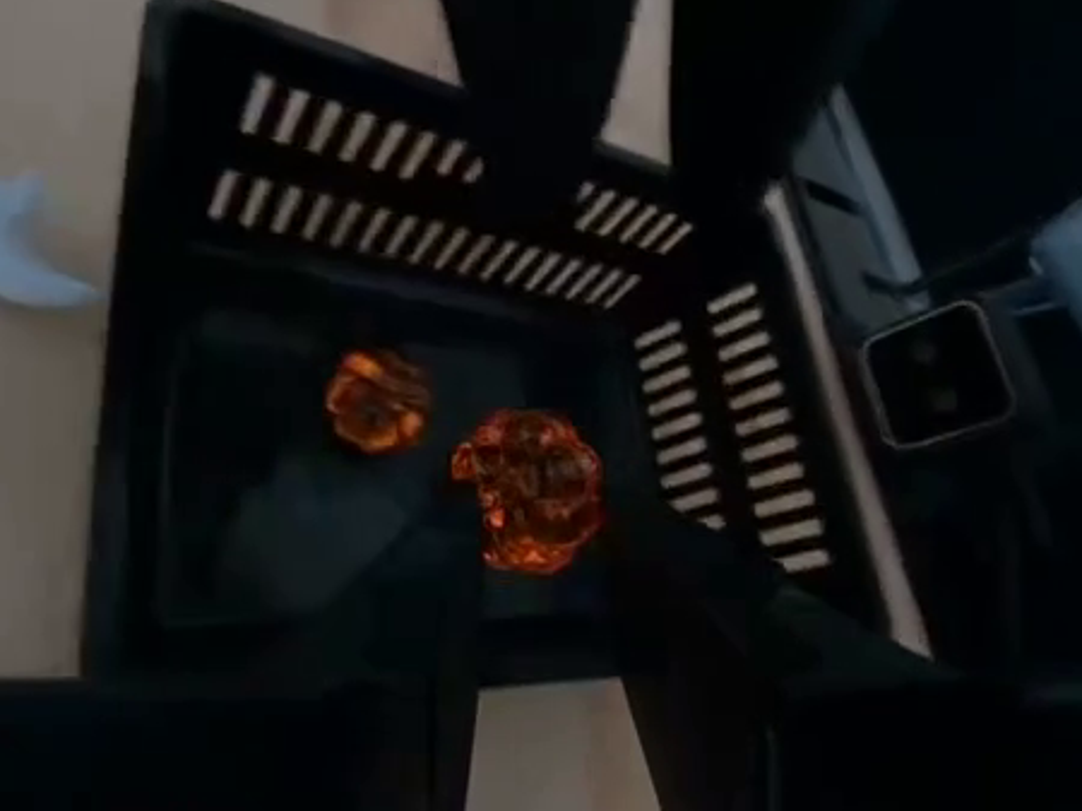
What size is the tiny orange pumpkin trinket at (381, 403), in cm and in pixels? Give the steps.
Actual size ≈ 2.3 cm
Edge pixels: (331, 379), (424, 425)
Size in pixels = √((424 - 331)² + (425 - 379)²) = 104 px
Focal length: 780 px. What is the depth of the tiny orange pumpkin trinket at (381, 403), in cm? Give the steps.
Distance from the camera = focal length × actual size / size in pixels = 780 × 2.3 / 104 = 17.2 cm
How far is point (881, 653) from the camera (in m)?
0.06
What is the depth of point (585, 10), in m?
0.08
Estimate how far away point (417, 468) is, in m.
0.18
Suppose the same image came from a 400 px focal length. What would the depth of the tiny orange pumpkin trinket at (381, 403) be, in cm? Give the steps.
Distance from the camera = focal length × actual size / size in pixels = 400 × 2.3 / 104 = 8.8 cm
